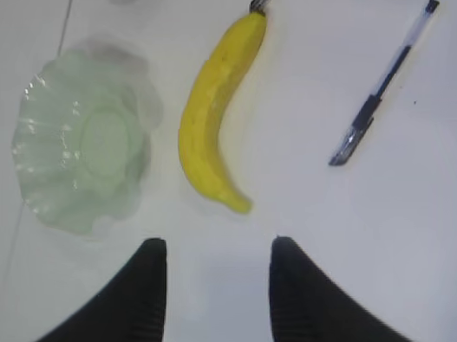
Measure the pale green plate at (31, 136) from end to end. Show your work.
Real size ≈ 23.7 cm
Edge pixels: (59, 229), (107, 45)
Size in the image = √((107 − 59)² + (229 − 45)²) = 190 px
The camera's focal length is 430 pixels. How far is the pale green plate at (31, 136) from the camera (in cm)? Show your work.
Depth = focal length × real size / size in the image = 430 × 23.7 / 190 = 53.6 cm
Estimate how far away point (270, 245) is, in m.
0.412
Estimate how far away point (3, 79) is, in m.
0.682
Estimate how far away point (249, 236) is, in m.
0.426
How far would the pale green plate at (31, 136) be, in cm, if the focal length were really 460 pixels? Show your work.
Depth = focal length × real size / size in the image = 460 × 23.7 / 190 = 57.4 cm
